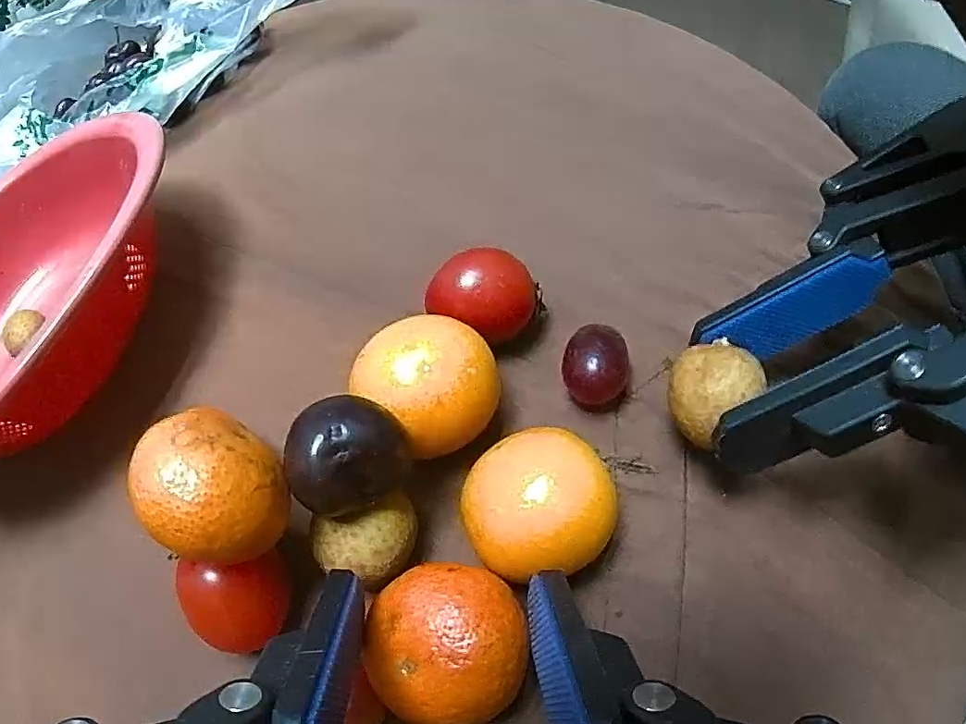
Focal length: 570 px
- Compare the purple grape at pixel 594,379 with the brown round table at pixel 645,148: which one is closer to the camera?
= purple grape
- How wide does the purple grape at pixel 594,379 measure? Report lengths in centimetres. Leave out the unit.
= 2.0
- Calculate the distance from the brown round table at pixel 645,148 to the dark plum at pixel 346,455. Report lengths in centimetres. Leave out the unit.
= 18.7
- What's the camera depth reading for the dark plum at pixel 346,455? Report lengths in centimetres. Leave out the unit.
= 11.8
